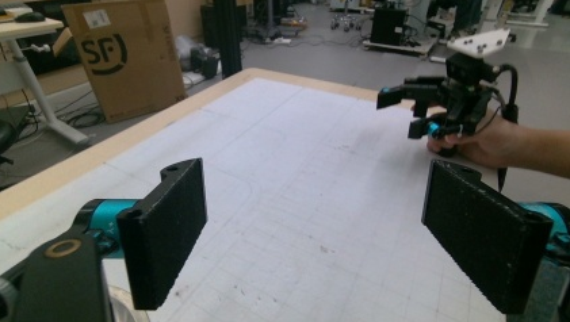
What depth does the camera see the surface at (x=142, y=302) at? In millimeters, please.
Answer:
Estimated at 69 mm.
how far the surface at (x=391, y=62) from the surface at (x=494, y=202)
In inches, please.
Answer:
The distance is about 122.5 in.
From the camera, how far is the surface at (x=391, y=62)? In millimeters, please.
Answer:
2853 mm.
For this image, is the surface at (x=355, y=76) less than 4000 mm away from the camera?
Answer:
Yes.
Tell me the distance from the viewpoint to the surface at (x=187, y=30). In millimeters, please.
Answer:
Looks like 2947 mm.
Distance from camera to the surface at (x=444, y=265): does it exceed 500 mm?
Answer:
No.
